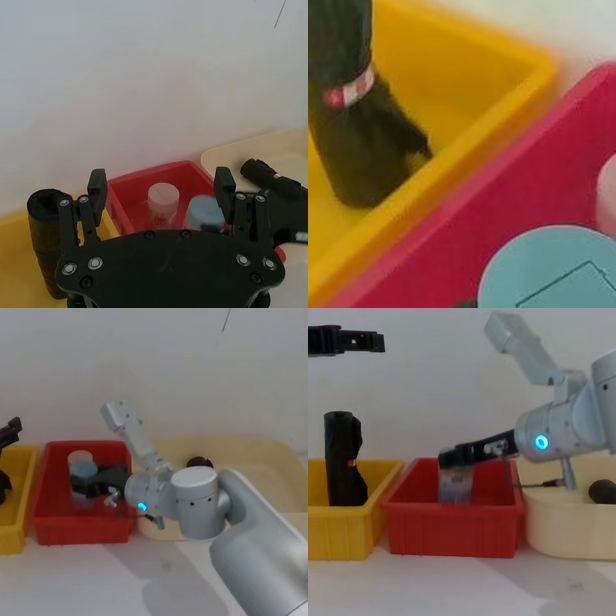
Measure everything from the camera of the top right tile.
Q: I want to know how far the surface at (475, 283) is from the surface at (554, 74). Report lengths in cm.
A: 11.9 cm.
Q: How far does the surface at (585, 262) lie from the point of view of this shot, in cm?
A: 15.9 cm.
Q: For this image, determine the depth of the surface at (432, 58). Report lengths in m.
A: 0.380 m.
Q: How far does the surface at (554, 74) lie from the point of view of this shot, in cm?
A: 31.2 cm.
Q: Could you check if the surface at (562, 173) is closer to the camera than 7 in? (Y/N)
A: N.
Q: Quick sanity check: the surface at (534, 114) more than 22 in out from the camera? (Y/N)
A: N.
